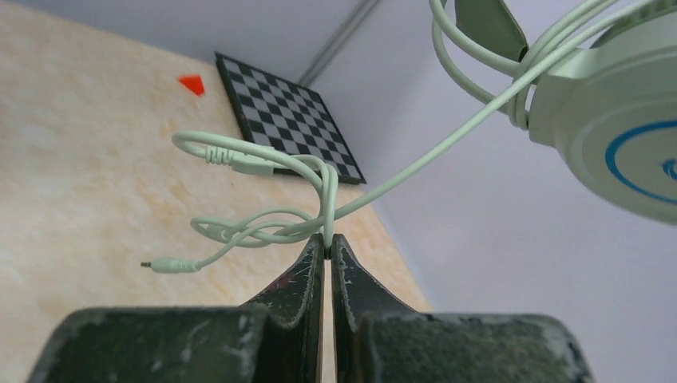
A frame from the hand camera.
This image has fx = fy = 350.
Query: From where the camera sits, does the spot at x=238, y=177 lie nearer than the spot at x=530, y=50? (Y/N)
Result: N.
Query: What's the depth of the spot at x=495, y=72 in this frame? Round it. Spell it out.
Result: Sixty-nine centimetres.
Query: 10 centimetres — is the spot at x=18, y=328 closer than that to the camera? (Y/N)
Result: N.
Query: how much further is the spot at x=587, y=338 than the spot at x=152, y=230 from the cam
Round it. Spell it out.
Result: Eighteen centimetres.
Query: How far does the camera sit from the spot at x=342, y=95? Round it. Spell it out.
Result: Ninety-three centimetres.
